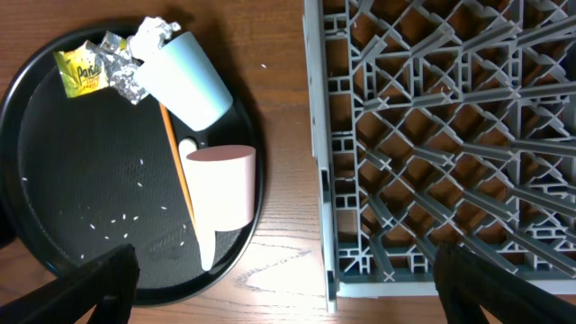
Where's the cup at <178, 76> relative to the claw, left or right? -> left
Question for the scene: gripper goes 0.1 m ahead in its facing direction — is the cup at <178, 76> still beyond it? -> yes
